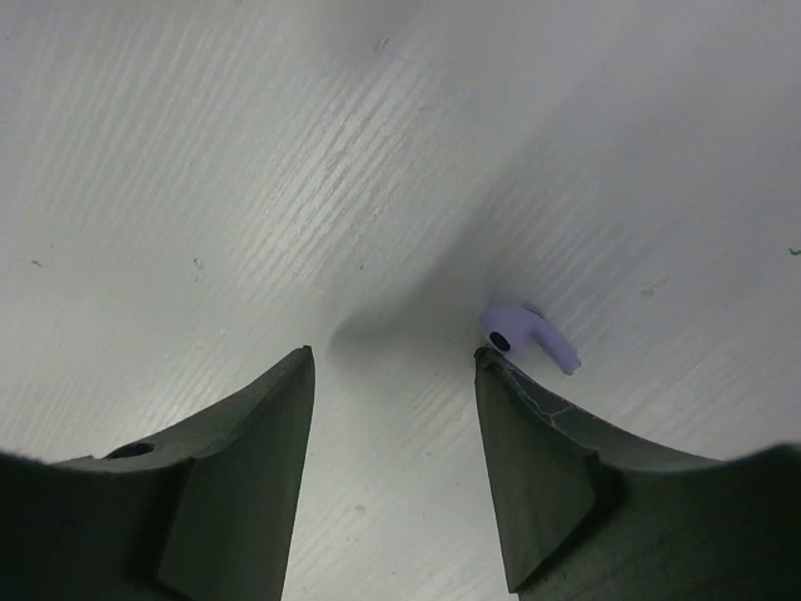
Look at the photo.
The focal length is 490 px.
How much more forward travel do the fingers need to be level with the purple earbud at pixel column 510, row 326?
5 mm
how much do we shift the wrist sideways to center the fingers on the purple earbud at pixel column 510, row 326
right 35 mm
